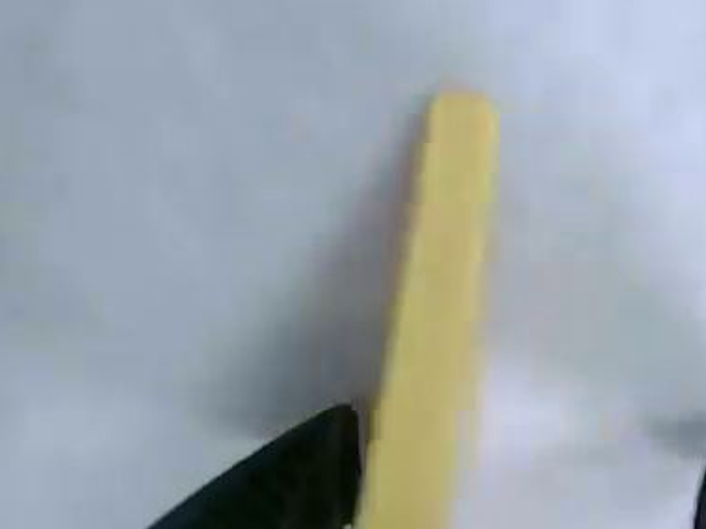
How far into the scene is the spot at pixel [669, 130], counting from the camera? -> Estimated at 10.3 cm.
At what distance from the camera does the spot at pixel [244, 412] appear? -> 12.0 cm, roughly.
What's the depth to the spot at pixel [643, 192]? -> Depth: 10.6 cm.
